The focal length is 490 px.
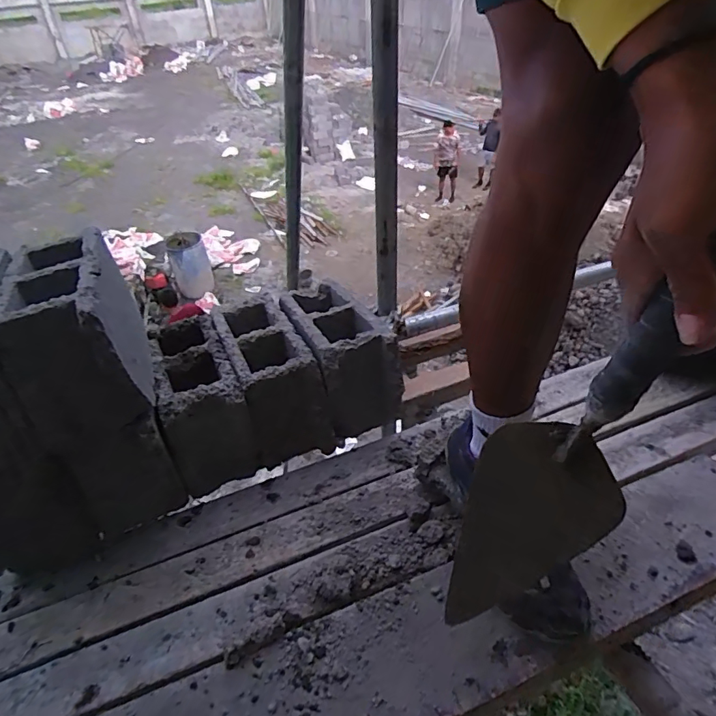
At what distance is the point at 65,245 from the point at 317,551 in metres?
0.574

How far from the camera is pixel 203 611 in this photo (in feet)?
2.059

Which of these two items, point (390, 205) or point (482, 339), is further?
point (390, 205)

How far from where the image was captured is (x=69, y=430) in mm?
598

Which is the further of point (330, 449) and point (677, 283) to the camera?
point (330, 449)

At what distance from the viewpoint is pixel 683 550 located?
0.637 m

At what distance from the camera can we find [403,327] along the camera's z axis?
1149 millimetres

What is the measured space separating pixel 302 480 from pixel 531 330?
0.473 metres

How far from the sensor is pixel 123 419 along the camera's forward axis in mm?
656

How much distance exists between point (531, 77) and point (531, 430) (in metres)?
0.247

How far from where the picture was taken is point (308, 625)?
591mm

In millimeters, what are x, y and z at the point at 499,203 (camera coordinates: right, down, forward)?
(112, -123, 387)

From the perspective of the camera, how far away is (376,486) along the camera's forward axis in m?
0.771

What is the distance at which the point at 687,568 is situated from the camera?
0.619 m

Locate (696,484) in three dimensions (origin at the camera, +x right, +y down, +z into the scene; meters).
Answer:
(0.496, 0.185, 0.713)

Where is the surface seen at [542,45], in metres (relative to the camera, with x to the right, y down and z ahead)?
(0.118, -0.199, 0.311)

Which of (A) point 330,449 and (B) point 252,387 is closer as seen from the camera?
(B) point 252,387

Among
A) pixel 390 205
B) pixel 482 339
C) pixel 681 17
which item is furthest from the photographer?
pixel 390 205

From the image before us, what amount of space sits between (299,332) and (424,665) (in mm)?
510

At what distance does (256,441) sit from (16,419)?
12.68 inches

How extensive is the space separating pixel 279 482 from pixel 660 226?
26.20 inches

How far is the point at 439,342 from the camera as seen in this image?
3.565 feet

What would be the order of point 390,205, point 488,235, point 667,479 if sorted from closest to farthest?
point 488,235, point 667,479, point 390,205
